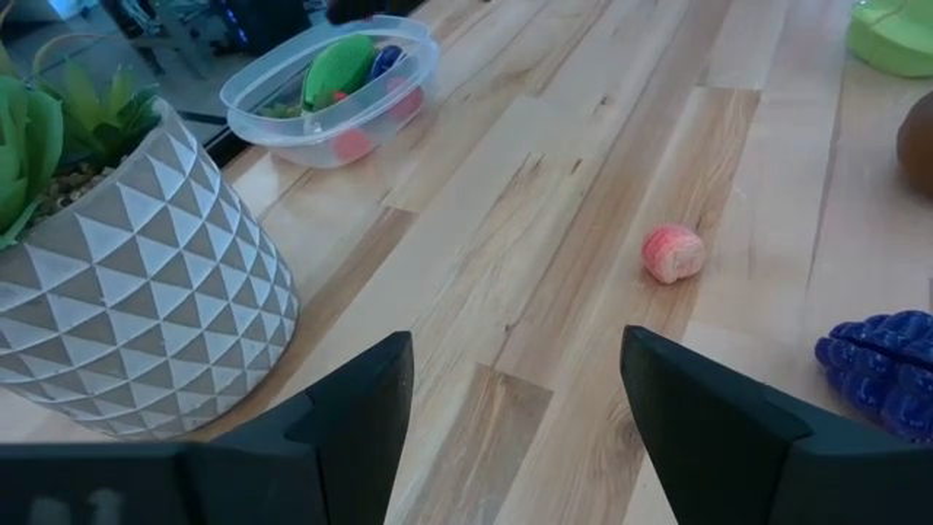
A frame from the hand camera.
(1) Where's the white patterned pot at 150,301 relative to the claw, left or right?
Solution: left
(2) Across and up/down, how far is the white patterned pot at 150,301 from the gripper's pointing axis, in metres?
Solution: 0.141 m left, 0.023 m down
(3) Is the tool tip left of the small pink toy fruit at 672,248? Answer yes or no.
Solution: yes
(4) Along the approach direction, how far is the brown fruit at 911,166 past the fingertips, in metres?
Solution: 0.137 m
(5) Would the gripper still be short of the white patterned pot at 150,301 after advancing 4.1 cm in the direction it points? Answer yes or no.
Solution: yes
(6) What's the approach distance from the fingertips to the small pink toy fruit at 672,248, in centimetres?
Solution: 11.7 cm
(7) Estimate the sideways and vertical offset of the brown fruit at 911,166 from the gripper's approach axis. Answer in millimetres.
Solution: 205 mm right, 23 mm up
